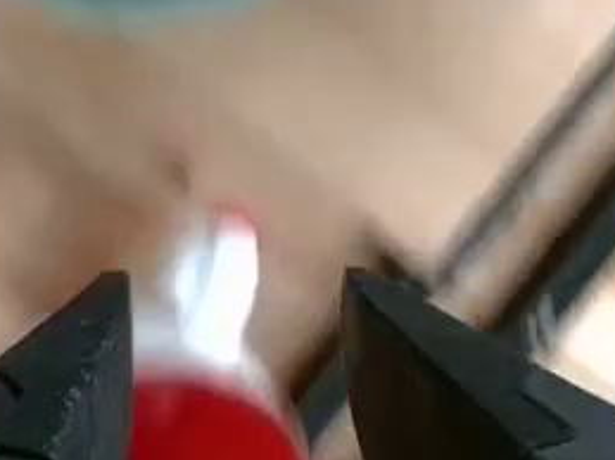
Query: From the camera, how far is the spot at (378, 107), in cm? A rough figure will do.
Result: The depth is 26 cm.
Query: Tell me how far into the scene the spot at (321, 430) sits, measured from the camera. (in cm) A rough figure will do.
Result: Somewhere near 32 cm.
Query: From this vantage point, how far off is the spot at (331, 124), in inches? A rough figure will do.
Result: It's roughly 10 in from the lens.
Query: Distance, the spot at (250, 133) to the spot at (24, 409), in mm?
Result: I get 240 mm.
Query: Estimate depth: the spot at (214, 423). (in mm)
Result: About 212 mm from the camera.
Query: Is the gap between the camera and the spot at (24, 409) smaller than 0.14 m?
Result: Yes
